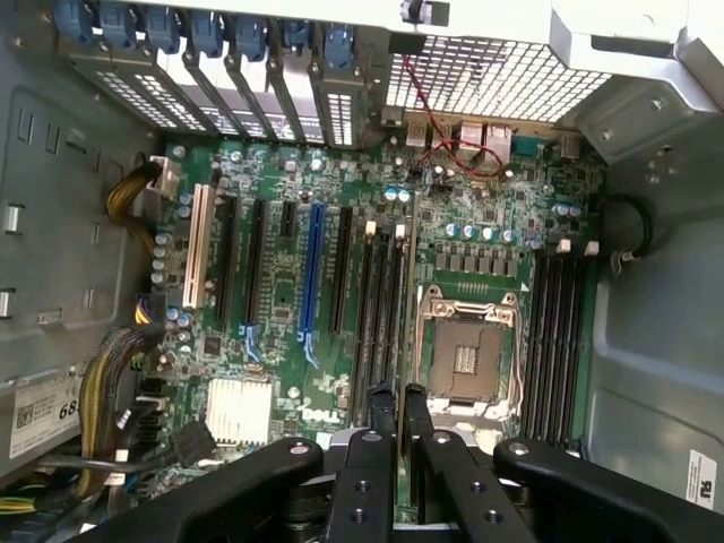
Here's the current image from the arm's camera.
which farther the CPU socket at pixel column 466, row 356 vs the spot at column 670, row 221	the CPU socket at pixel column 466, row 356
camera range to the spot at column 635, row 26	19.0 cm
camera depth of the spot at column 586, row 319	32.1 cm
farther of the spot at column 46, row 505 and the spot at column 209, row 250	the spot at column 209, row 250
